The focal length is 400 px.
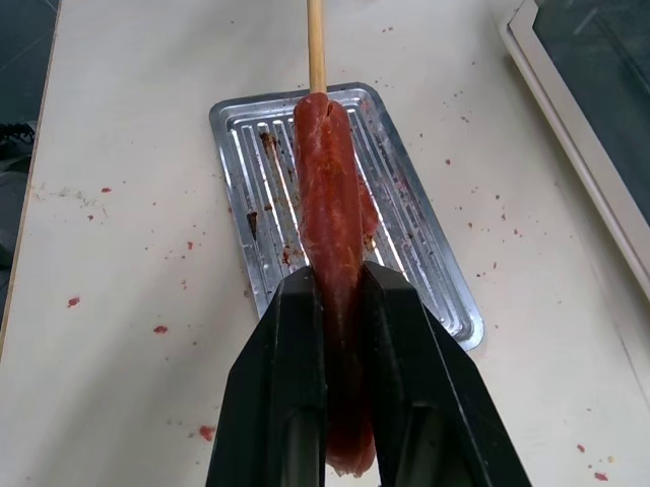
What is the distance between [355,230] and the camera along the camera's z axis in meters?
0.091

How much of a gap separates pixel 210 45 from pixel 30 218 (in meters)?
0.195

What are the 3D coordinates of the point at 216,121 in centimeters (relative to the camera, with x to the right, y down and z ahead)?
(-7.5, -8.9, 29.3)

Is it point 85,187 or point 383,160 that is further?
point 383,160

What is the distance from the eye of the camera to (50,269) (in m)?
0.242

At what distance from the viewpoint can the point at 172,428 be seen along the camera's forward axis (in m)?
0.221

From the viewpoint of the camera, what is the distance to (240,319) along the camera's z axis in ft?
0.816

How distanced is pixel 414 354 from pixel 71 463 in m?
0.225

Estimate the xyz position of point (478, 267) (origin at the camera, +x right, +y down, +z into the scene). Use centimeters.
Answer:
(11.6, 1.8, 28.8)

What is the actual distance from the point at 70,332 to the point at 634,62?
0.415 meters

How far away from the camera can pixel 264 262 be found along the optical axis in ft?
0.857

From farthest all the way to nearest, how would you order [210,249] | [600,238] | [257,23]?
[257,23] → [600,238] → [210,249]

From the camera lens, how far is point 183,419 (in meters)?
0.223

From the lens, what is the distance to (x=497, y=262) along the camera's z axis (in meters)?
0.292

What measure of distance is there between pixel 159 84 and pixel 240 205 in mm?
129

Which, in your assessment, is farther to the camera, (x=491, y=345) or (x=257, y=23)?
(x=257, y=23)

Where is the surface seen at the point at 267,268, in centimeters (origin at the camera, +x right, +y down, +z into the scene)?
(-3.3, 1.7, 26.0)

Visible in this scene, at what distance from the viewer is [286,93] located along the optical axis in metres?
0.312

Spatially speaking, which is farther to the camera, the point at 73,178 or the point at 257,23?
the point at 257,23

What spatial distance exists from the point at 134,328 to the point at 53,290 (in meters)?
0.054

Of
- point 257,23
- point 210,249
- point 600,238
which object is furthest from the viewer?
point 257,23

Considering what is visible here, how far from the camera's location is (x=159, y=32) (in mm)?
330

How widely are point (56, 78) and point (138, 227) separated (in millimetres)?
140
